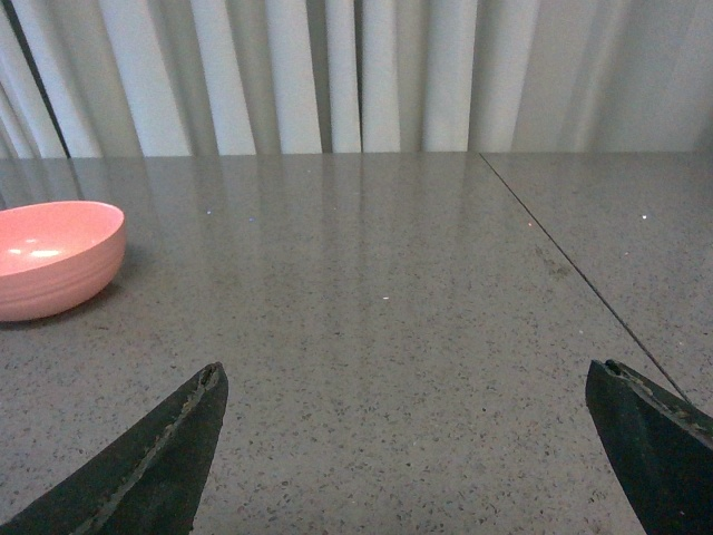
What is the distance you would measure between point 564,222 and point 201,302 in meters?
0.375

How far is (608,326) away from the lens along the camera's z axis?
0.318 metres

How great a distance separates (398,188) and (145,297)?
0.336 metres

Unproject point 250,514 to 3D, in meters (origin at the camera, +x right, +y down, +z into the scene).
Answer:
(-0.049, 0.112, 0.204)

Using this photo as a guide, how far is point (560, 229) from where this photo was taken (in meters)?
0.460

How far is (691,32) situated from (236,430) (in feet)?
2.597

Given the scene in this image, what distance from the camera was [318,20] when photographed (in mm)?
631

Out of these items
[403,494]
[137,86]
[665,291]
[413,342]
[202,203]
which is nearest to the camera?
[403,494]

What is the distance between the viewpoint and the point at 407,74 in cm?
67.1

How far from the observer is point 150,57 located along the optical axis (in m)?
0.648

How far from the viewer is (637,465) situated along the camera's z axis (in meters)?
0.083

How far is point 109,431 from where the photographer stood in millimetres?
246

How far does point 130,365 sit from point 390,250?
24.0cm

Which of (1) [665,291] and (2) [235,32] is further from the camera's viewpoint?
(2) [235,32]

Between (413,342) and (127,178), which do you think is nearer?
(413,342)

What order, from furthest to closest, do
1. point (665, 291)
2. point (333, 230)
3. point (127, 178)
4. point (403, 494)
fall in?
point (127, 178)
point (333, 230)
point (665, 291)
point (403, 494)

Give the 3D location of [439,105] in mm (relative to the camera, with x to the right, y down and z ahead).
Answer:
(128, -260, 686)

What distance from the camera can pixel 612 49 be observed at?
661 mm

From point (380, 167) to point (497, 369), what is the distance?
0.428 metres

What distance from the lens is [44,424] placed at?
25.1 cm

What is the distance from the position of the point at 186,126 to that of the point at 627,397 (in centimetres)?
76.1

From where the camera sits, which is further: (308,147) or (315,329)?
(308,147)

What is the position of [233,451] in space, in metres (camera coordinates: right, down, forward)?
(-0.065, 0.094, 0.232)
